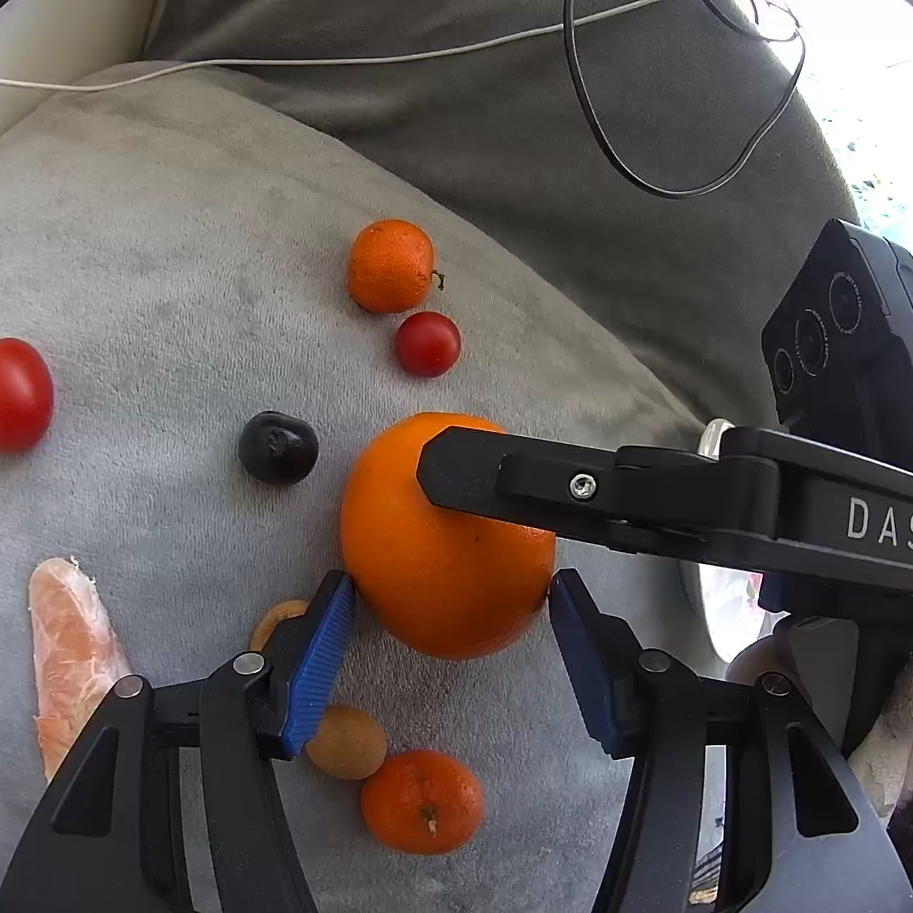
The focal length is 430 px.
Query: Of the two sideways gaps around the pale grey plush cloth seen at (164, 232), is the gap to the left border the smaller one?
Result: Yes
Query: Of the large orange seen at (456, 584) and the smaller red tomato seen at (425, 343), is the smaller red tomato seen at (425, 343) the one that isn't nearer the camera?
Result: Yes
